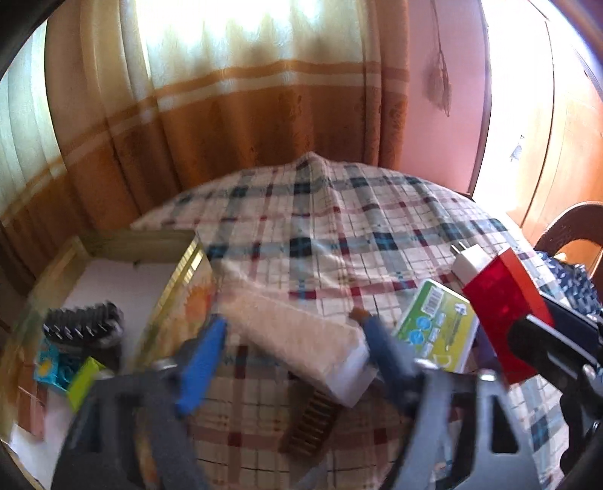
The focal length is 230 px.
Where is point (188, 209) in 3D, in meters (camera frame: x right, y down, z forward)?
(-0.139, -0.064, 0.274)

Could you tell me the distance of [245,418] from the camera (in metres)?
0.111

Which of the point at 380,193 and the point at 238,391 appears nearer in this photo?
the point at 238,391

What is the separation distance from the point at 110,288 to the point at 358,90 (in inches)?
23.60

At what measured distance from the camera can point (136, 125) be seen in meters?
0.421

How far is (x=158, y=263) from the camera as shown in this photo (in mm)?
193

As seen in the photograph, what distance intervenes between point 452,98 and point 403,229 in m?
0.744

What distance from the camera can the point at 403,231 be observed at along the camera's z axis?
214 mm

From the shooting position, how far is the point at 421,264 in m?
0.183

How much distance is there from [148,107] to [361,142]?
54.8 cm

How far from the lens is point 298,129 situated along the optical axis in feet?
1.606

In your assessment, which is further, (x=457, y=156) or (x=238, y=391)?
(x=457, y=156)

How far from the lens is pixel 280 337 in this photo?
3.89 inches

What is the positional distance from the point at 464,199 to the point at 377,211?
0.137 meters

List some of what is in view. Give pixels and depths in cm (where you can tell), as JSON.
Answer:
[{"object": "gold tin", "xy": [177, 271], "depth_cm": 12.7}, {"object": "green card box", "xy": [437, 332], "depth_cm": 11.1}, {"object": "long white box", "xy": [302, 351], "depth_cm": 9.0}, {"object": "black clip", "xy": [85, 328]}]

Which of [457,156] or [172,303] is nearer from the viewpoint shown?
[172,303]

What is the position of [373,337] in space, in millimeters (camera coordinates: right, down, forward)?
(32, 32, 85)

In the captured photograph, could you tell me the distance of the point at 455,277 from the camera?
0.167 m
